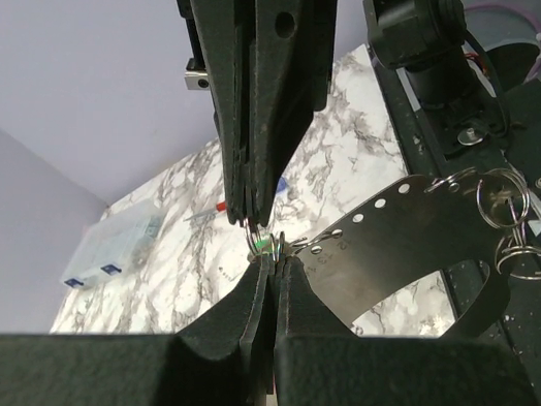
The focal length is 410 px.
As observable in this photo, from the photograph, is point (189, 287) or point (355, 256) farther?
point (189, 287)

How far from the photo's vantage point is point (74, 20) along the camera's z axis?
735 millimetres

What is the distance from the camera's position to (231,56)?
6.48 inches

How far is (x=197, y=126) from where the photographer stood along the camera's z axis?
0.87m

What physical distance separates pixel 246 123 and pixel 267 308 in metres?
0.09

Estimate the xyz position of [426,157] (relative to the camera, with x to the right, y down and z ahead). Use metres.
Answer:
(0.176, -0.051, 0.444)

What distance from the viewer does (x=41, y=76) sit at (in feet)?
2.65

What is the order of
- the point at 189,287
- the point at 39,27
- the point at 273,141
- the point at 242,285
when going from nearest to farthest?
the point at 242,285, the point at 273,141, the point at 189,287, the point at 39,27

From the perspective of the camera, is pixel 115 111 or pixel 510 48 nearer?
pixel 510 48

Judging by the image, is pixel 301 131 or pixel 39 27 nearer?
pixel 301 131

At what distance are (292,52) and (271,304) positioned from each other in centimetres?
10.4

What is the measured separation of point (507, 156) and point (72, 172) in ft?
2.97

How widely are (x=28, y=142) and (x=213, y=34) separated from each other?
899mm

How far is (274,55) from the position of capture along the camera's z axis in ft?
0.53

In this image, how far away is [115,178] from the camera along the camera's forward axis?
3.206ft

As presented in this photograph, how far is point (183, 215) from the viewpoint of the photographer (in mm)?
724

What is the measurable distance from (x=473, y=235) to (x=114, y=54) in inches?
30.67

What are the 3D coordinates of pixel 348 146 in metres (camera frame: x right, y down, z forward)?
(0.106, -0.077, 0.545)

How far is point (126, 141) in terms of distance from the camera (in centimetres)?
90.4

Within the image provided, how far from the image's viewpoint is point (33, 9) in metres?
0.73

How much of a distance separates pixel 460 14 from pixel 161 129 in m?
0.65

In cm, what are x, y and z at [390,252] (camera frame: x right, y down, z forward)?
(4.7, 1.9, 15.5)

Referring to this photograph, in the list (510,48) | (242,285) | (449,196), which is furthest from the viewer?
(510,48)
